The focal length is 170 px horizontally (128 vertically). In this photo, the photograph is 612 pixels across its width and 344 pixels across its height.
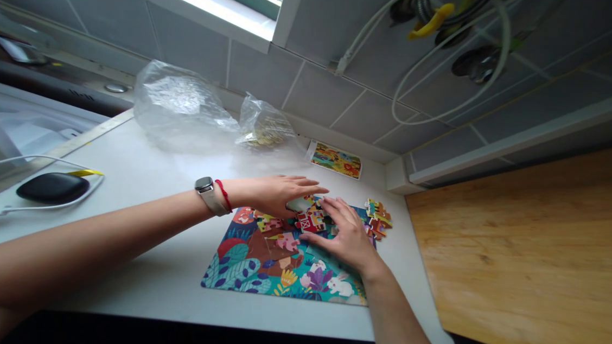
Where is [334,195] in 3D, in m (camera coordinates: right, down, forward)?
(0.069, 0.076, 0.417)

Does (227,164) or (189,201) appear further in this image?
(227,164)

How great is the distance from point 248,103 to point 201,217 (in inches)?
11.63

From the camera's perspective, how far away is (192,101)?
0.304 m

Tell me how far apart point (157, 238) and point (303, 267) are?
0.763 ft

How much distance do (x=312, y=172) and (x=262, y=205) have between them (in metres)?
0.231

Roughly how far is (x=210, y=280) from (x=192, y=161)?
27.2 centimetres

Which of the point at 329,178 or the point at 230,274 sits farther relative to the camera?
the point at 329,178

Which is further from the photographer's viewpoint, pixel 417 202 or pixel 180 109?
pixel 417 202

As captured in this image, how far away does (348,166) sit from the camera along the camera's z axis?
505 mm

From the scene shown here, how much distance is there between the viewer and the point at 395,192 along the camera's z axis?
514mm

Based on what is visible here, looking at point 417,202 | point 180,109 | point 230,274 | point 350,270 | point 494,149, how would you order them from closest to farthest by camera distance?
point 230,274
point 180,109
point 350,270
point 494,149
point 417,202

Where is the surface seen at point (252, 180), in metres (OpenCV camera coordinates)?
(-0.078, 0.017, 0.240)

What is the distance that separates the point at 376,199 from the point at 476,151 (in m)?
0.244

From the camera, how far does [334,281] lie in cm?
29.6

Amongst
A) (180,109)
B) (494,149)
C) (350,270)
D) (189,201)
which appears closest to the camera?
(189,201)

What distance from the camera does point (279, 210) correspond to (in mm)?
252

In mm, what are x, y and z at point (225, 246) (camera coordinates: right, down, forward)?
(-129, 159, 258)

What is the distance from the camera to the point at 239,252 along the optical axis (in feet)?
0.856

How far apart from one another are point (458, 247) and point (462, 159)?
0.825 ft

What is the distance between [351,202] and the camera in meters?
0.429

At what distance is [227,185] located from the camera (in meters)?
0.213

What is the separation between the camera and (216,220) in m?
0.274
